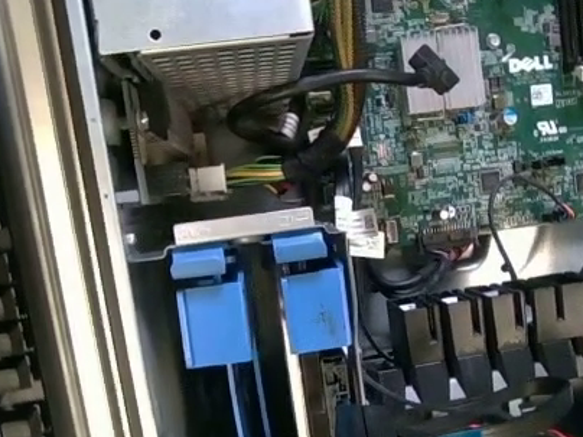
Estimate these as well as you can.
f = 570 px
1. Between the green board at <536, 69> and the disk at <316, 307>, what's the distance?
9.0 inches
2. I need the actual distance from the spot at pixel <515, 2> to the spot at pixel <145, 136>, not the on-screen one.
9.4 inches
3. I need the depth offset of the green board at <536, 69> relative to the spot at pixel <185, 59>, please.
5.8 inches
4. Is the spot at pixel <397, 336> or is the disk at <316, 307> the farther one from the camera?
the spot at pixel <397, 336>
